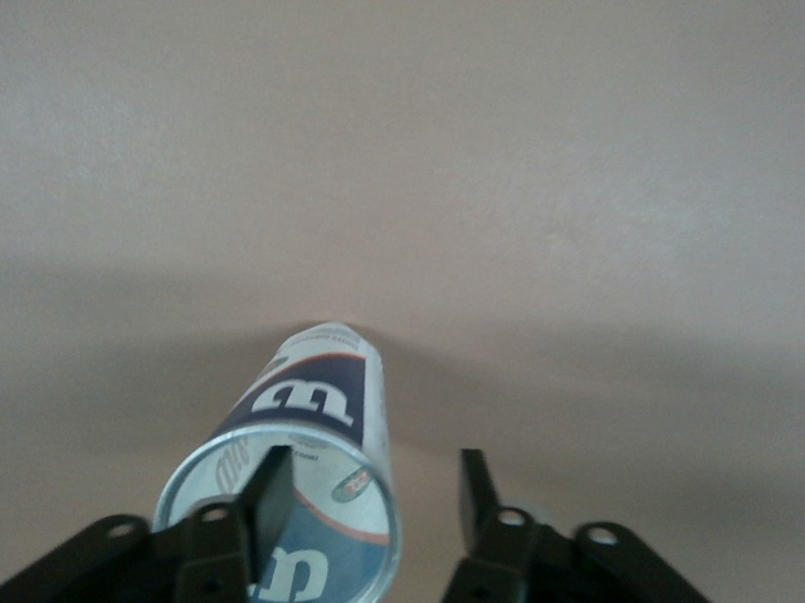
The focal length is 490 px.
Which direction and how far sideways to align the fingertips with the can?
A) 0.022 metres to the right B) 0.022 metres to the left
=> B)
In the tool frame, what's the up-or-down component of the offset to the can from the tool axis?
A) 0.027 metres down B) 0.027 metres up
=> B)
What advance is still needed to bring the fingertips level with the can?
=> 0.016 metres
